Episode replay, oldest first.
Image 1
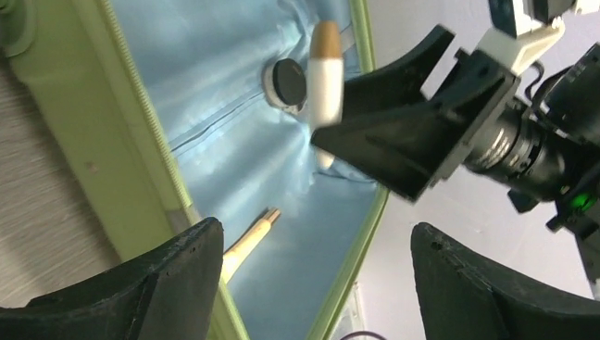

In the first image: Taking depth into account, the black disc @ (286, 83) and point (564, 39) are 38.6 cm apart.
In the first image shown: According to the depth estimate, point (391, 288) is 80.3 cm from the camera.
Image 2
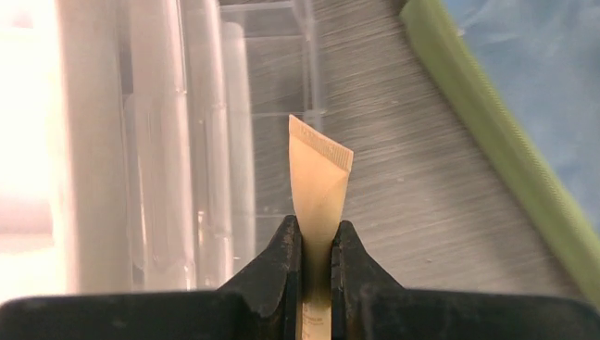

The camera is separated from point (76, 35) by 13.0 cm.
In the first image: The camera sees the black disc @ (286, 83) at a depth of 53.3 cm.
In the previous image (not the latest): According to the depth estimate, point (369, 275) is 81.7 cm from the camera.
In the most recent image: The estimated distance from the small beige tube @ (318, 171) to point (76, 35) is 8.8 cm.
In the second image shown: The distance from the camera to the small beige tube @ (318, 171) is 11.8 cm.
